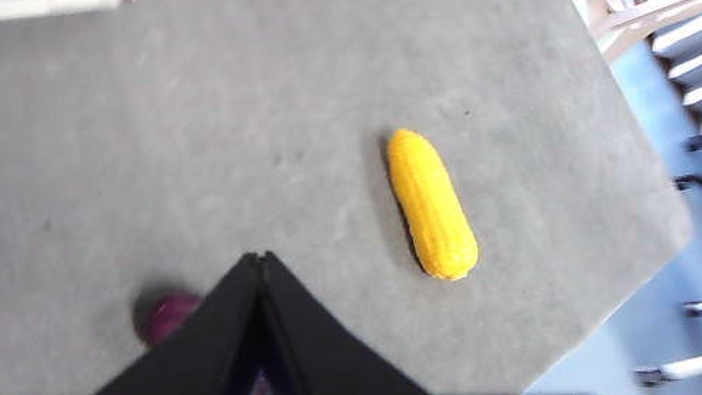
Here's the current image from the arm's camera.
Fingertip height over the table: 27.3 cm.
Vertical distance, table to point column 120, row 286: 0.0 cm.
